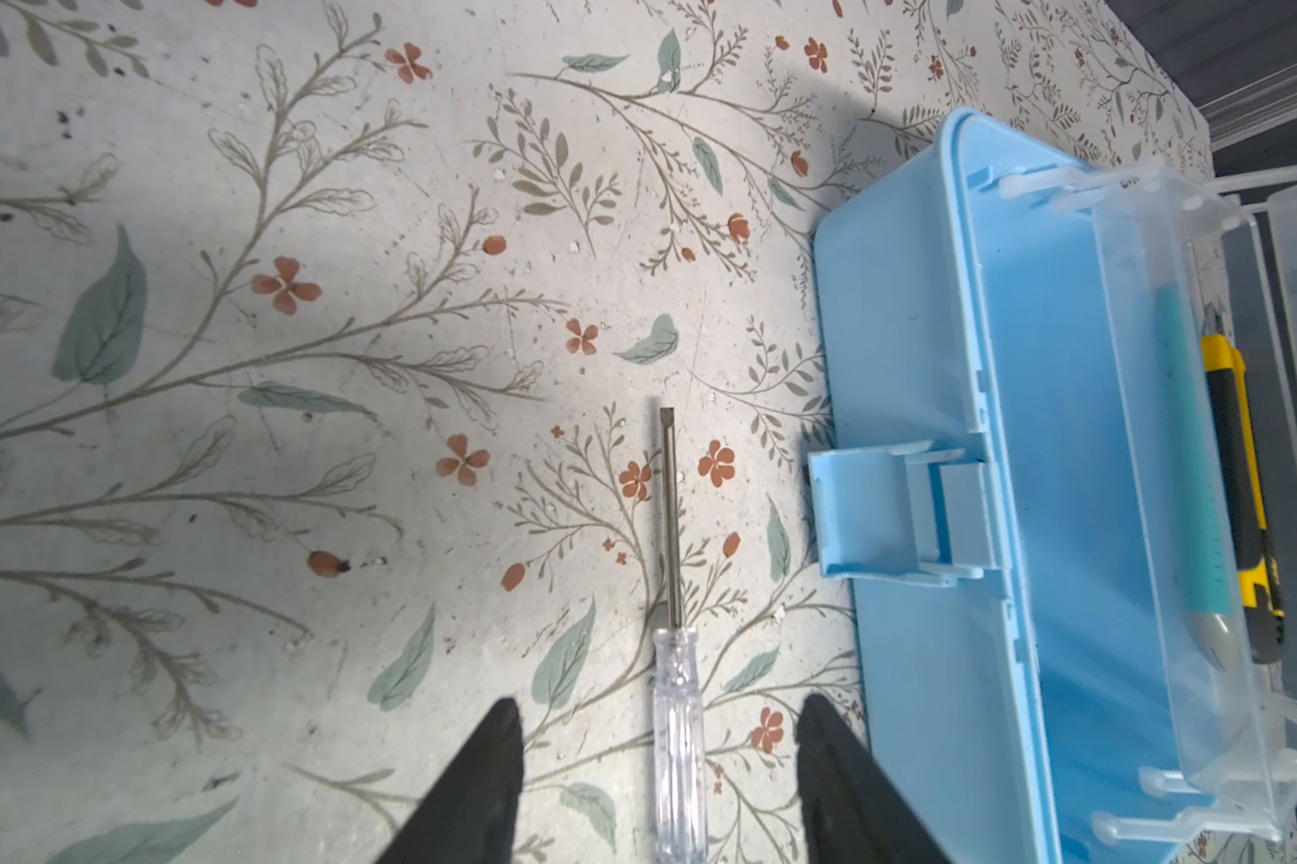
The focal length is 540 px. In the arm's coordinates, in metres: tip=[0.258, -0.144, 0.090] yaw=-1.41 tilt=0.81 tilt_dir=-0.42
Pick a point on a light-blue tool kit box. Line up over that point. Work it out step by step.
Light-blue tool kit box: at (928, 338)
Spot straight below the gripper: (521, 646)
Error right in the picture ≈ 0.126 m
Error up in the picture ≈ 0.093 m
Picture right, in the arm's axes = (cos(yaw), sin(yaw)) = (cos(-1.41), sin(-1.41)) = (0.160, -0.987)
Picture up, in the arm's axes = (-sin(yaw), cos(yaw)) = (0.987, 0.160)
Move = error right × picture right + error up × picture up = 0.126 × (0.160, -0.987) + 0.093 × (0.987, 0.160) = (0.112, -0.109) m
Target = tip + move = (0.258, -0.144) + (0.112, -0.109) = (0.370, -0.253) m
Distance to move = √(0.112² + (-0.109)²) = 0.156 m
Lined up before the move (within 0.02 m)? 0.156 ≥ 0.02, so no
